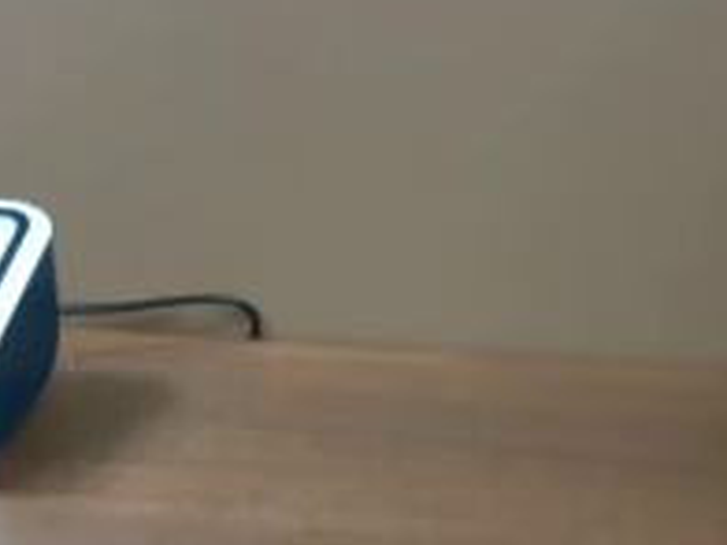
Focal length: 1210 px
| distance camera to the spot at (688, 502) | 49.6cm |
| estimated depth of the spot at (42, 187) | 63.9cm |
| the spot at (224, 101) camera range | 61.3cm |
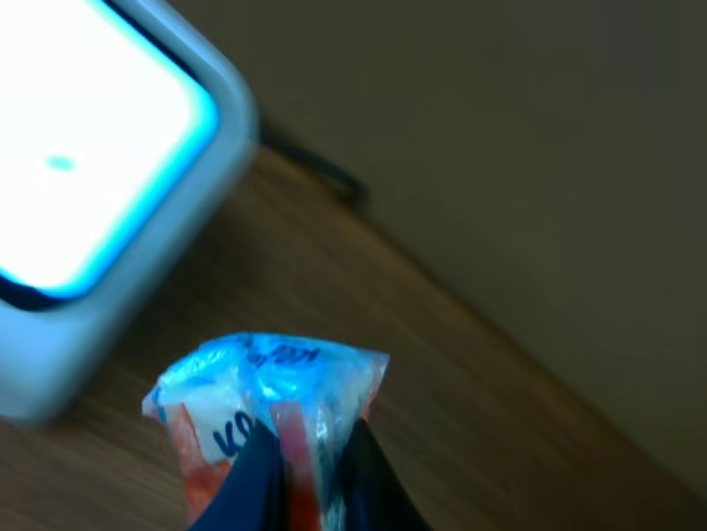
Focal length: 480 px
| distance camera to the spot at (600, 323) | 29.9cm |
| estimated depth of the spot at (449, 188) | 25.0cm |
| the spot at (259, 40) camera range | 23.0cm |
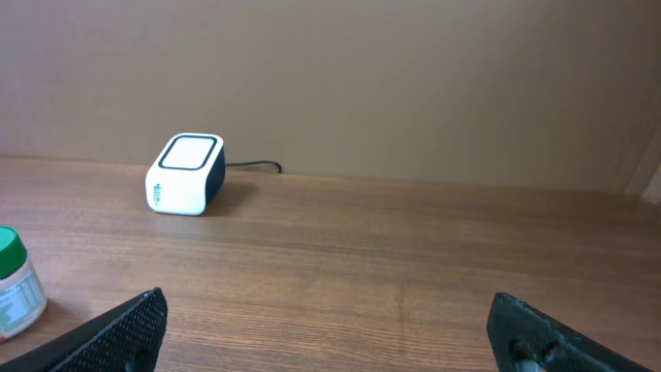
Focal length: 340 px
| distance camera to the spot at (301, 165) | 64.5cm |
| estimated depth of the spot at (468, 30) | 52.6cm |
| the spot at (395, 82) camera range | 56.7cm |
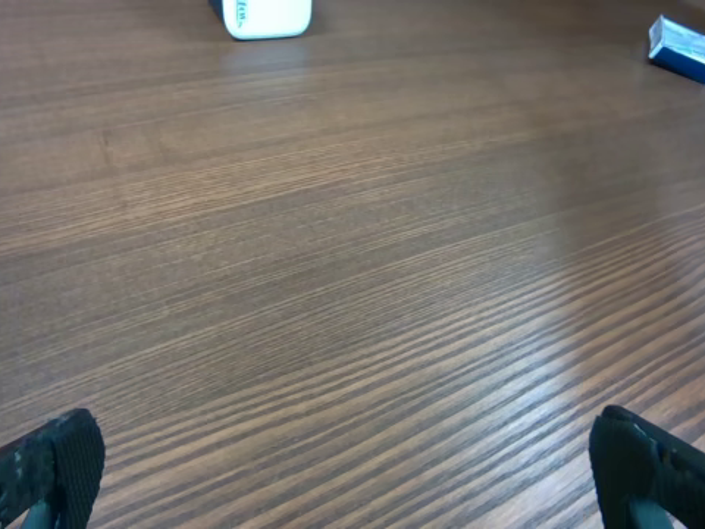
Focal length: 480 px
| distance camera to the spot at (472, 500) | 21.5cm |
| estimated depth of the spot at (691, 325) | 31.1cm |
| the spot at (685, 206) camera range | 40.2cm |
